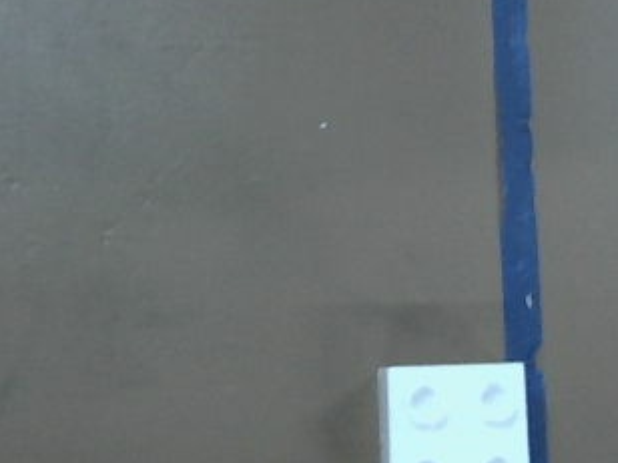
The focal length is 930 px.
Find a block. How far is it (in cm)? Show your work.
Position in the image: (452, 421)
Endpoints: (381, 441), (525, 434)
Size in pixels = sqrt((525 - 381)**2 + (441 - 434)**2) = 144 px
Actual size ~ 3.3 cm
Distance = focal length * actual size / size in pixels = 930 * 3.3 / 144 = 21.3 cm
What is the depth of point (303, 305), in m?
0.233
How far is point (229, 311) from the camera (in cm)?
23.0
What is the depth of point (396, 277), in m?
0.237
